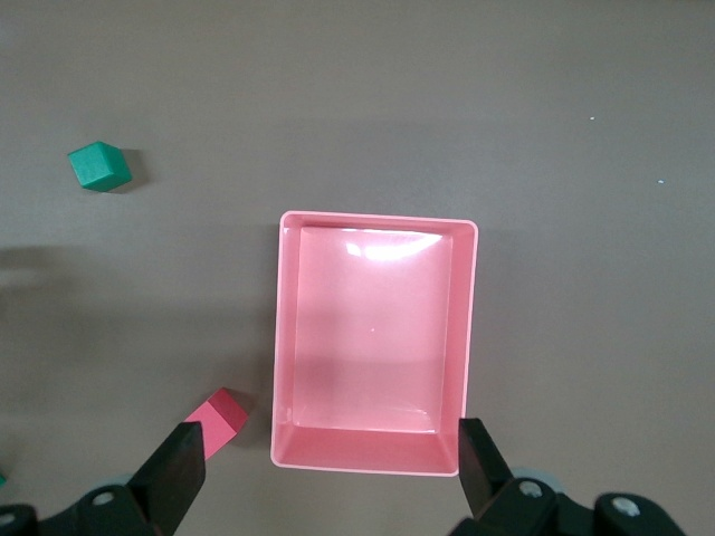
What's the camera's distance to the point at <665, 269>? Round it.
Roughly 24 in from the viewpoint.
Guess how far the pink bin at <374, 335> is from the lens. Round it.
About 25 in.
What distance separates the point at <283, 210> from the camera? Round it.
About 24 in from the camera.
